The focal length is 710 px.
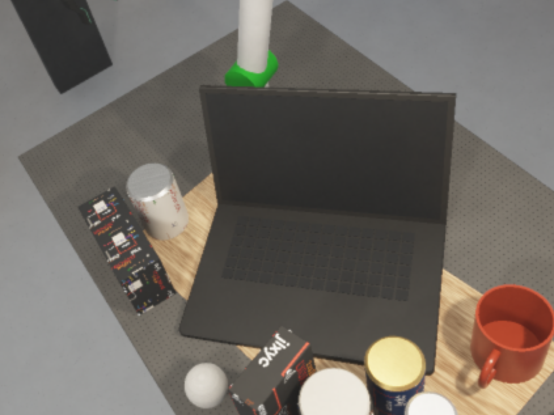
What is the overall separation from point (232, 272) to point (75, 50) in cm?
178.0

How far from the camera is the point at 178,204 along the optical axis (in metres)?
1.072

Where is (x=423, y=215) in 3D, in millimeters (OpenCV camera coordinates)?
(208, 10, 1045)

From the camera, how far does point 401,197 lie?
3.390 ft

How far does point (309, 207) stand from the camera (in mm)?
1084

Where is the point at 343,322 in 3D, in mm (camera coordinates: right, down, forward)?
(88, 154, 974)

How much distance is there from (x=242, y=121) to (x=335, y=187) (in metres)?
0.168

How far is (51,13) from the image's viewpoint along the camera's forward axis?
7.835ft

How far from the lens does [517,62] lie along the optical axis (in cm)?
239.4

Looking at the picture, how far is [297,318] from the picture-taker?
0.986 m

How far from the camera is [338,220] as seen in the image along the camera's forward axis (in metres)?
1.075

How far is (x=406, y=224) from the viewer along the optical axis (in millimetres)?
1055

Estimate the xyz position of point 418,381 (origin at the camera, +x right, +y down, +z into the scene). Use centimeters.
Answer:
(15.2, 18.9, 80.3)

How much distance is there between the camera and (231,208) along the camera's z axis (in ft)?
3.657

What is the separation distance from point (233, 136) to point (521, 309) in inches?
17.49
